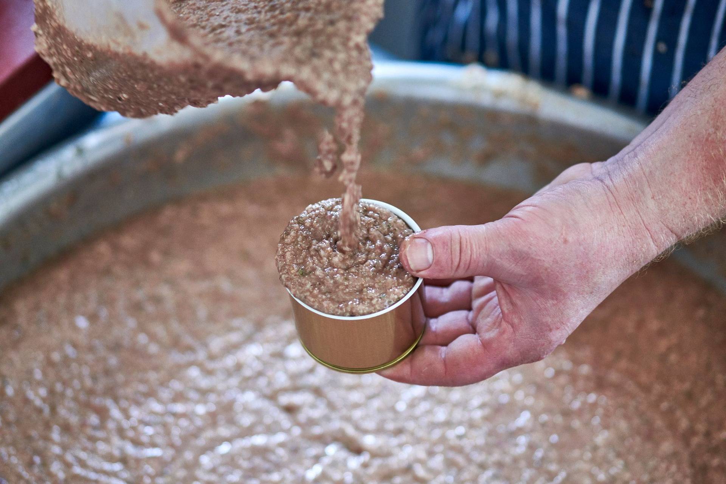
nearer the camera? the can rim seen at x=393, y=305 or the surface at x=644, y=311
The can rim seen at x=393, y=305
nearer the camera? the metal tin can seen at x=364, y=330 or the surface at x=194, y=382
The metal tin can seen at x=364, y=330
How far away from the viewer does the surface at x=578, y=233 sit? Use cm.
51.2 cm
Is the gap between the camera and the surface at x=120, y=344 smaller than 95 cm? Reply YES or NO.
YES
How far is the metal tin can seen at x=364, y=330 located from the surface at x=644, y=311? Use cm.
28.2 cm
